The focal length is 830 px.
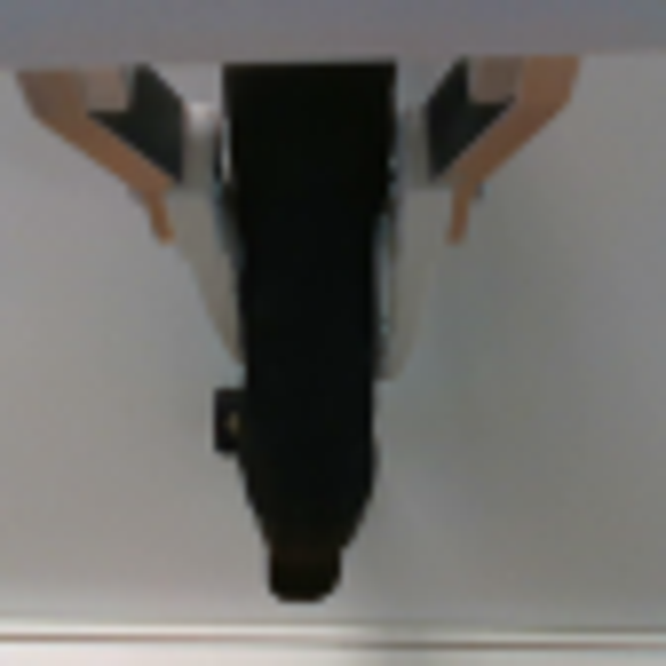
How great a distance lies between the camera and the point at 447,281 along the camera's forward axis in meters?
0.455

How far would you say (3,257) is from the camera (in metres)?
0.446
